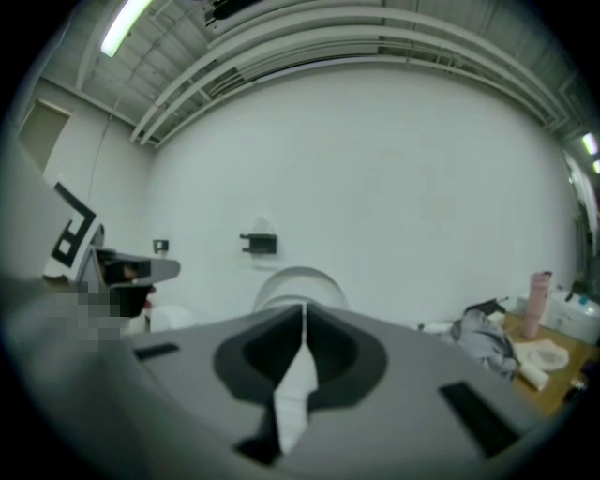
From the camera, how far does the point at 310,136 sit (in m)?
0.714

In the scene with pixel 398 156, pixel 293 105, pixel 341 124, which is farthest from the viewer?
pixel 293 105

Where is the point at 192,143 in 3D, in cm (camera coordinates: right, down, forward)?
(-114.4, -94.6, 105.7)

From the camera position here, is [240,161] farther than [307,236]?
Yes

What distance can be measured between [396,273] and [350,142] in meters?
0.697

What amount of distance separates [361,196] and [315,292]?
18.46 inches

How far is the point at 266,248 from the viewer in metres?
0.644

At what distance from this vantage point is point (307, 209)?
0.680 m

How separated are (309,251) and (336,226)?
171 millimetres

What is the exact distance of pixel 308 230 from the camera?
67.0 cm

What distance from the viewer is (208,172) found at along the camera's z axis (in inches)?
35.83

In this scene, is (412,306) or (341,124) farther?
(341,124)

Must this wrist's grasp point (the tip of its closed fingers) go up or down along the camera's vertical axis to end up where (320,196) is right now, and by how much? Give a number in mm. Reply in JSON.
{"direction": "up", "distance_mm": 249}

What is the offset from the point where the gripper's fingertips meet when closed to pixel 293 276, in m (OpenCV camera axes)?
(-0.032, 0.090, 0.388)

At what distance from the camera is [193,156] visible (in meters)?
1.013

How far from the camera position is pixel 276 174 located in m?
0.745

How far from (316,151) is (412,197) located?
54.0cm

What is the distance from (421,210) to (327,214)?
0.448 m

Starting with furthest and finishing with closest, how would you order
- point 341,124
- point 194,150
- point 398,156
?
1. point 194,150
2. point 341,124
3. point 398,156

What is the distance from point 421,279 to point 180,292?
1.628m

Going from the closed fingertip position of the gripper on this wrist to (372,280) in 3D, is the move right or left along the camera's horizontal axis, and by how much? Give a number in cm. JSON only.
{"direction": "right", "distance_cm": 30.9}

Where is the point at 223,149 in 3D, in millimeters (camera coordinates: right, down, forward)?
(-623, -669, 894)

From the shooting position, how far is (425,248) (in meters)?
0.520

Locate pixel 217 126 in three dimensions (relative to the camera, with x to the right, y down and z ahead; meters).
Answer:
(-0.792, -1.010, 0.970)

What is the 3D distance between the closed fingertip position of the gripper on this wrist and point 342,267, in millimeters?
546

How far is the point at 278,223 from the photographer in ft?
2.343
